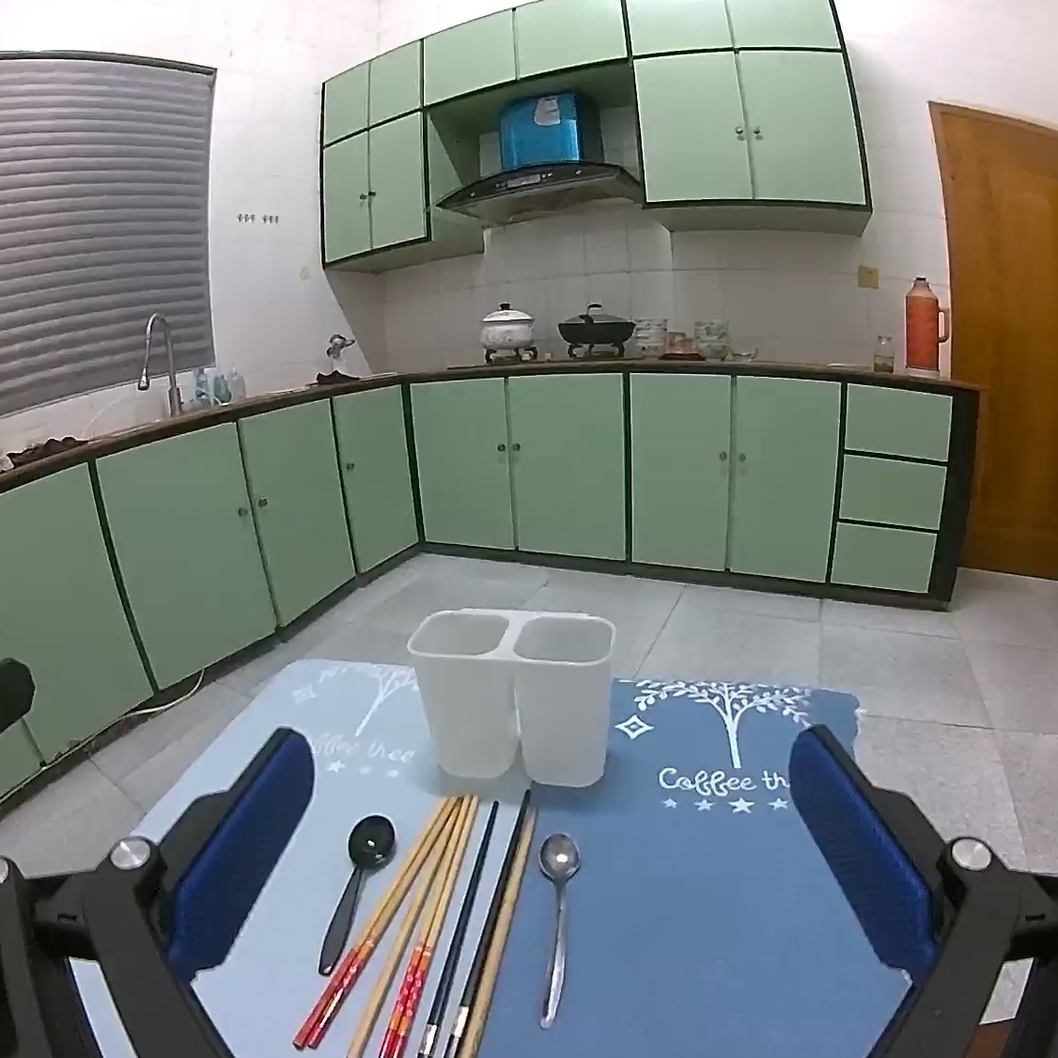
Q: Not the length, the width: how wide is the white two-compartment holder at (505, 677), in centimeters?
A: 14.4cm
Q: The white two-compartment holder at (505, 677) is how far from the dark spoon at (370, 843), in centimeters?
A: 16.2cm
